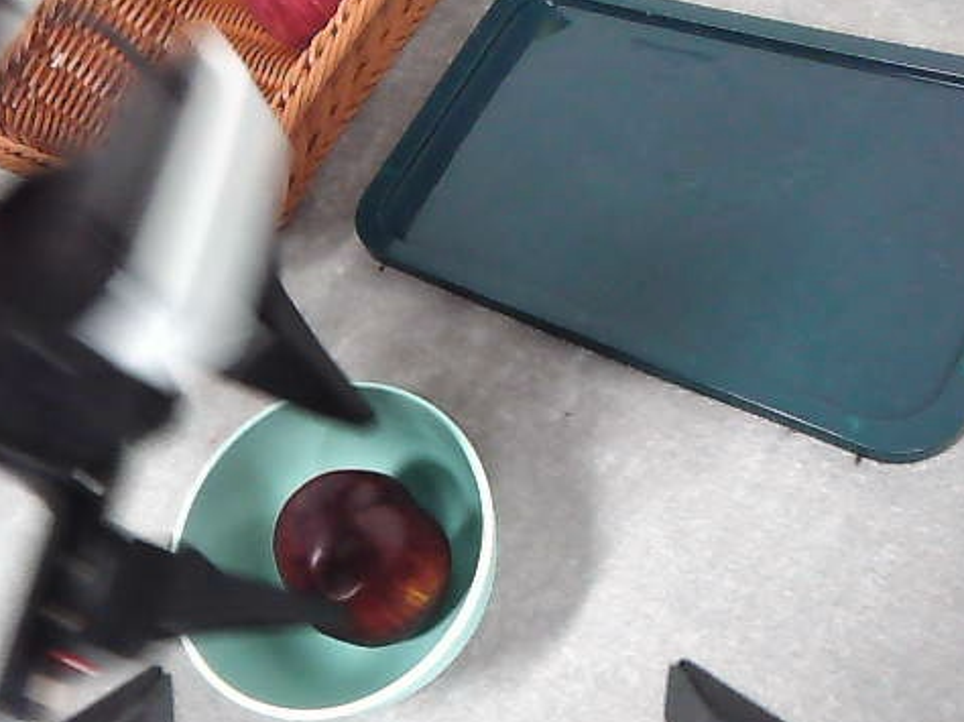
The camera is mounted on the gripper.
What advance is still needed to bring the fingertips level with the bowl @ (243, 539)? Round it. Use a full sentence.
Counting only the direction the gripper points, the bowl @ (243, 539) is ahead of the jaw tips by 0.22 m.

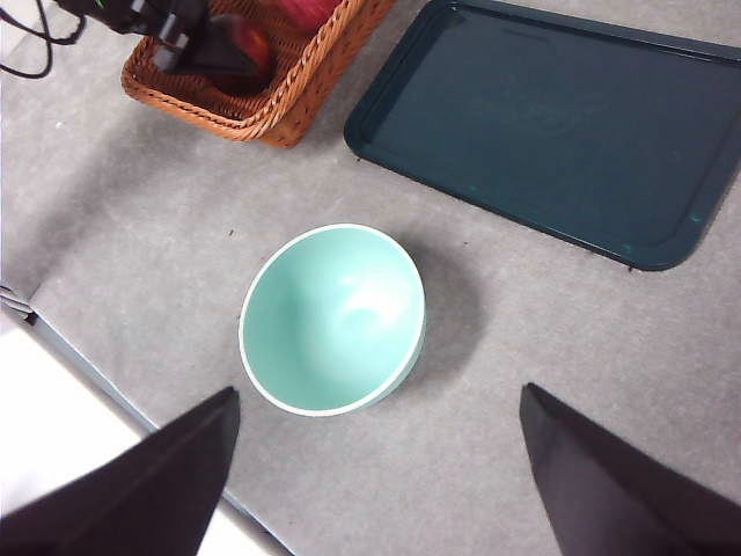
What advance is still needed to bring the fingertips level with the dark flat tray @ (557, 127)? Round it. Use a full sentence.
Counting only the direction the gripper points, the dark flat tray @ (557, 127) is ahead of the jaw tips by 0.27 m.

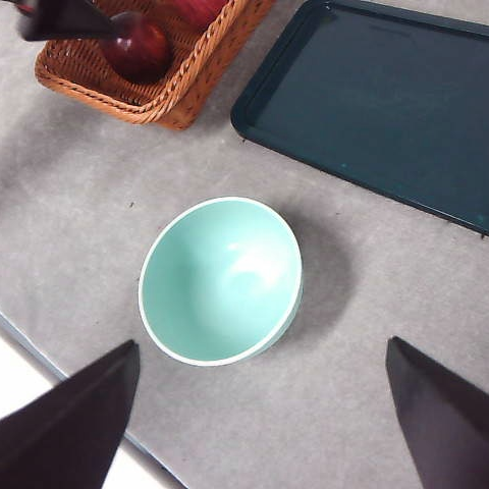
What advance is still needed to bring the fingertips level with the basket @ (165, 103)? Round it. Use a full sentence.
Counting only the direction the gripper points, the basket @ (165, 103) is ahead of the jaw tips by 0.29 m.

